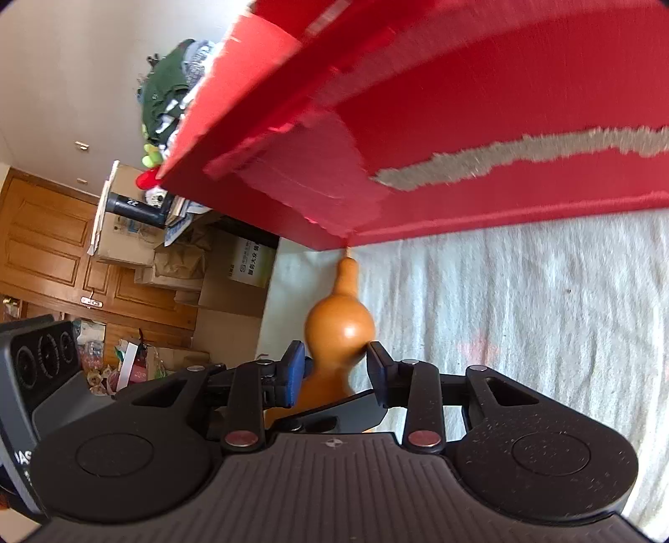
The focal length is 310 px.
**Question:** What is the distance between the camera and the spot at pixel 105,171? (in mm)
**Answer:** Close to 1418 millimeters.

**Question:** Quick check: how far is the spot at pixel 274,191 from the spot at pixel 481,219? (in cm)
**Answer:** About 10.0 centimeters, straight-line.

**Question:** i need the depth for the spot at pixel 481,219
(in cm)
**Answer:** Close to 13.8 centimeters.

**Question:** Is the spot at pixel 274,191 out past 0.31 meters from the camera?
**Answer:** No

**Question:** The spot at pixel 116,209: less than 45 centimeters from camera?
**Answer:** No

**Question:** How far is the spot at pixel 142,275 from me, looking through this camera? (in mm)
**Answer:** Roughly 1123 millimeters from the viewpoint.

